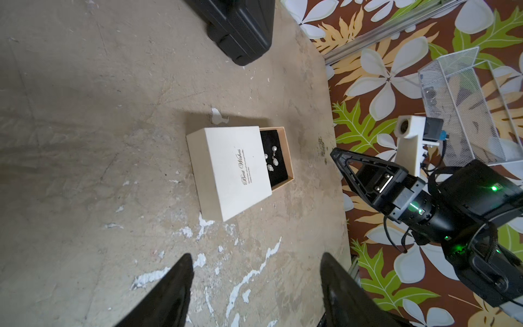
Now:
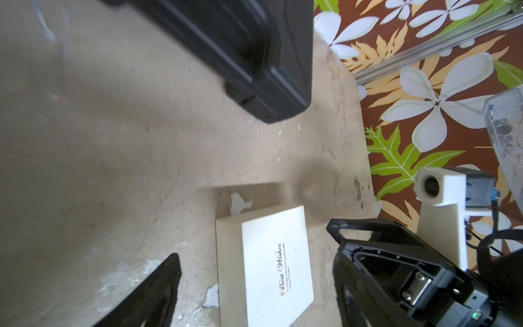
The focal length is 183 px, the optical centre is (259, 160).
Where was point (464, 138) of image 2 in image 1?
[407, 107]
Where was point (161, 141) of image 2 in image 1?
[160, 53]
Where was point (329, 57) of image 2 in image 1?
[298, 33]
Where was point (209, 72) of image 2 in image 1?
[193, 15]
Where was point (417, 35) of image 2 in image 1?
[371, 19]
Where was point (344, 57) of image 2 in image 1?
[314, 38]
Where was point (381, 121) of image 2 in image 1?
[345, 96]
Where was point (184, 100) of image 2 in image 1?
[175, 30]
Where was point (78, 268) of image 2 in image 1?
[111, 112]
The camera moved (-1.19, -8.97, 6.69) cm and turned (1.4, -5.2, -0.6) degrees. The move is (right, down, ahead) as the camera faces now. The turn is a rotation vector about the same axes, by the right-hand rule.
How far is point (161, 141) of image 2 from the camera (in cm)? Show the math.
Same point in image 1: (160, 53)
Lens distortion: small, but non-square pixels can throw off triangulation
Depth by eye ~ 13.9 cm
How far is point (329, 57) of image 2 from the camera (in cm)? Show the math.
Same point in image 1: (298, 33)
Lens distortion: small, but non-square pixels can throw off triangulation
Depth by eye ~ 44.8 cm
